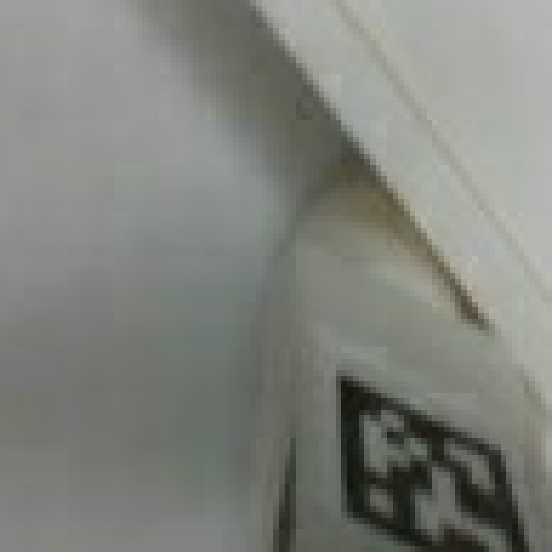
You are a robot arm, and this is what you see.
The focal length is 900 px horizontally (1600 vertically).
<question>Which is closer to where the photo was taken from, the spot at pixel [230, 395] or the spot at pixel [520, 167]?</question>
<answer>The spot at pixel [520, 167].</answer>
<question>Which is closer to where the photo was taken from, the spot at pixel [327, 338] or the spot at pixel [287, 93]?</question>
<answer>The spot at pixel [327, 338].</answer>
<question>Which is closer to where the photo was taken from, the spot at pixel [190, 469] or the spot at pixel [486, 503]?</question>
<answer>The spot at pixel [486, 503].</answer>
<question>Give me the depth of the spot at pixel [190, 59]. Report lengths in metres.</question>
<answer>0.146 m.</answer>
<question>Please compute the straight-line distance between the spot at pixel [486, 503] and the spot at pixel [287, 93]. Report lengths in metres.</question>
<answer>0.065 m.</answer>
